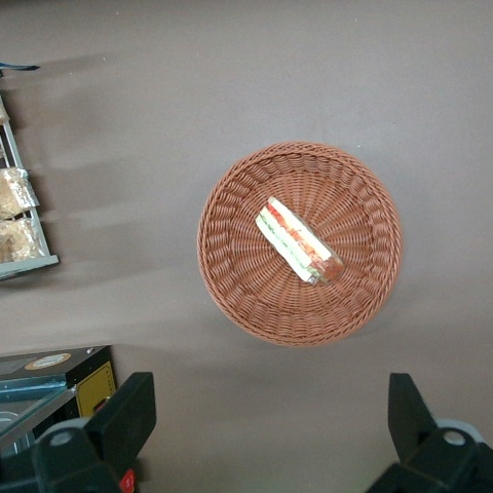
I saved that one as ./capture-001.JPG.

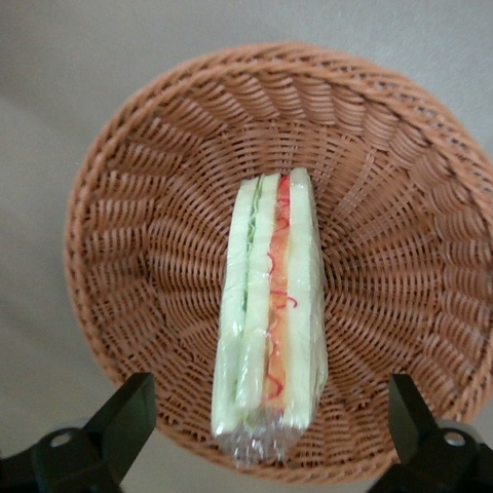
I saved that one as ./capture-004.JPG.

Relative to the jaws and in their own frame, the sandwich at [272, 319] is 0 cm to the left, 1 cm up and 4 cm forward.
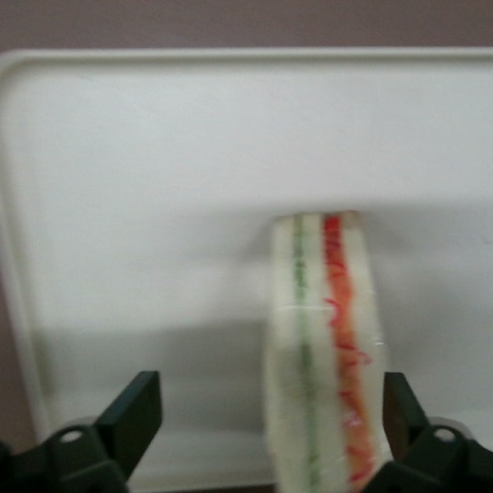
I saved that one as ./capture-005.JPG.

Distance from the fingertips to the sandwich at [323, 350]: 3 cm.
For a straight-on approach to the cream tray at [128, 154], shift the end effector 8 cm to the left and 10 cm up.
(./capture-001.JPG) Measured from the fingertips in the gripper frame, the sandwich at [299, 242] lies 1 cm to the right, 0 cm up and 36 cm forward.
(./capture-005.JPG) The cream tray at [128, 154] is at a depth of 22 cm.
